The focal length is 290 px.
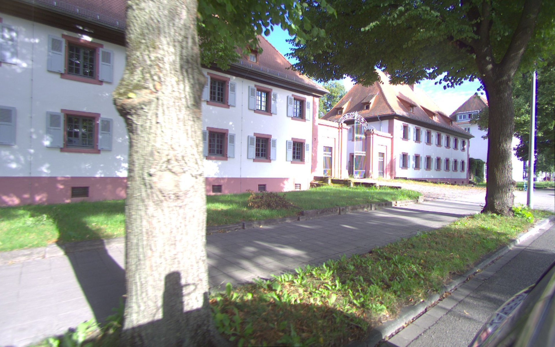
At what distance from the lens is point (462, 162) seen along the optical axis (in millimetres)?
41519

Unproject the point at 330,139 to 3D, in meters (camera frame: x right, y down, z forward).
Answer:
(4.58, -2.39, 23.09)

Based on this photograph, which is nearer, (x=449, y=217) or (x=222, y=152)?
(x=449, y=217)

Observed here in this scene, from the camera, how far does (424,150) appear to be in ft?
109

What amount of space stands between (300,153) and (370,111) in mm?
13994

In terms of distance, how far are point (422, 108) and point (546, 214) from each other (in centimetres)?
3039

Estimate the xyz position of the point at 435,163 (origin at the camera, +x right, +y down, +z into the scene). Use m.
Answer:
(19.78, -0.80, 35.19)

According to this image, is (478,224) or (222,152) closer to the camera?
(478,224)

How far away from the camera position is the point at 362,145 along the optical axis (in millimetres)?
31823

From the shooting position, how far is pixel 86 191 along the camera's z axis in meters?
12.3

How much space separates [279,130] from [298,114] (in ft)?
13.2

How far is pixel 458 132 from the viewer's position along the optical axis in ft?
129

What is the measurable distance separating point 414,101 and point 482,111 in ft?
29.1

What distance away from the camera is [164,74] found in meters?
1.95

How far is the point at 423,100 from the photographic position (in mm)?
40044

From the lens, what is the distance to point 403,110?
30505 mm

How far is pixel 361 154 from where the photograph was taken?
26492 millimetres

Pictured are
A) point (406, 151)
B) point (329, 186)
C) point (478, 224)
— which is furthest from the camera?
point (406, 151)

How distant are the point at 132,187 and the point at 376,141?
21.4 m

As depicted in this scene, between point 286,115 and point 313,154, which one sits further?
point 313,154

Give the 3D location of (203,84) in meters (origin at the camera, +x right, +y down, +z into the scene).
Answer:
(-0.57, -0.67, 2.33)

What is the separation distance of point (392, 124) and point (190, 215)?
87.2 ft

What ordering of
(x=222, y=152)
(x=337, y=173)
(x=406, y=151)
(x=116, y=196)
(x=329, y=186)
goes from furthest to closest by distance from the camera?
1. (x=406, y=151)
2. (x=337, y=173)
3. (x=329, y=186)
4. (x=222, y=152)
5. (x=116, y=196)
